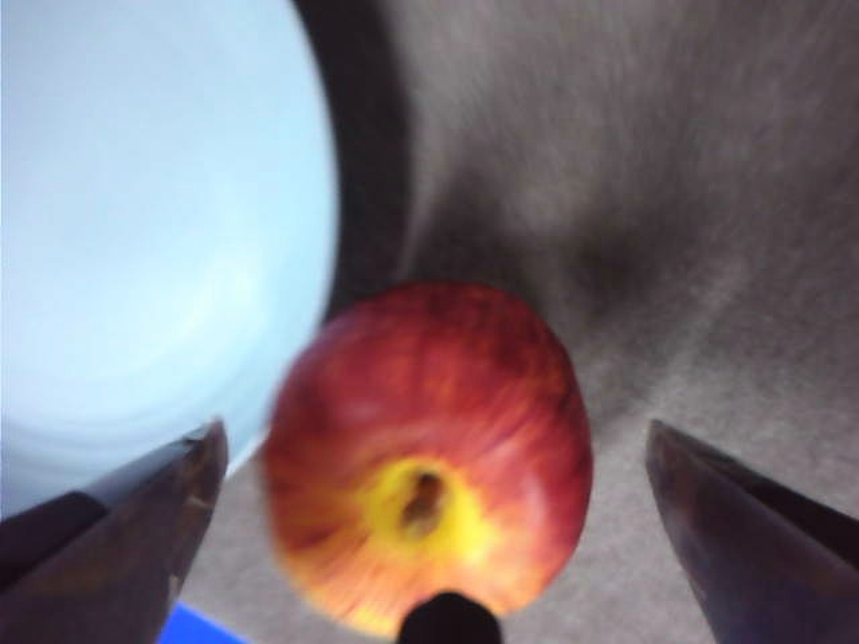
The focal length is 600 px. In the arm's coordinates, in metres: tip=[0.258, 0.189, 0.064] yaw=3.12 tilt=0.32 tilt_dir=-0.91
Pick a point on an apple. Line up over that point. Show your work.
Apple: pixel (427, 463)
Going straight down, the gripper lands at: (445, 465)
Offset right in the picture ≈ 0.000 m
Offset up in the picture ≈ 0.006 m
Picture right, in the arm's axes = (cos(yaw), sin(yaw)) = (cos(3.12), sin(3.12)) = (-1.000, 0.022)
Picture up, in the arm's axes = (-sin(yaw), cos(yaw)) = (-0.022, -1.000)
Move = offset right × picture right + offset up × picture up = 0.000 × (-1.000, 0.022) + 0.006 × (-0.022, -1.000) = (0.000, -0.006) m
Target = tip + move = (0.258, 0.189) + (0.000, -0.006) = (0.258, 0.183) m
Length of the move = √(0.000² + (-0.006)²) = 0.006 m
Lined up before moving (within 0.02 m)? 0.006 < 0.02, so yes
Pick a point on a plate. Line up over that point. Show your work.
Plate: pixel (171, 175)
Going straight down, the gripper lands at: (445, 465)
Offset right in the picture ≈ -0.086 m
Offset up in the picture ≈ 0.062 m
Picture right, in the arm's axes = (cos(yaw), sin(yaw)) = (cos(3.12), sin(3.12)) = (-1.000, 0.022)
Picture up, in the arm's axes = (-sin(yaw), cos(yaw)) = (-0.022, -1.000)
Move = offset right × picture right + offset up × picture up = -0.086 × (-1.000, 0.022) + 0.062 × (-0.022, -1.000) = (0.085, -0.064) m
Target = tip + move = (0.258, 0.189) + (0.085, -0.064) = (0.343, 0.125) m
Length of the move = √(0.085² + (-0.064)²) = 0.106 m
Lined up before moving (within 0.02 m)? 0.106 ≥ 0.02, so no
